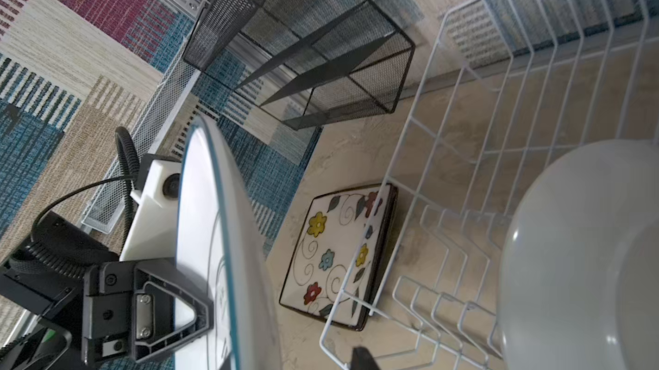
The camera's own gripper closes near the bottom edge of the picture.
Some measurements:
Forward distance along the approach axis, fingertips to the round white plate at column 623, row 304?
About 51 millimetres
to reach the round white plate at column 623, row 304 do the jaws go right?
Yes
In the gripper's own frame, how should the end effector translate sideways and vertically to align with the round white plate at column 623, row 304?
163 millimetres to the right, 30 millimetres down
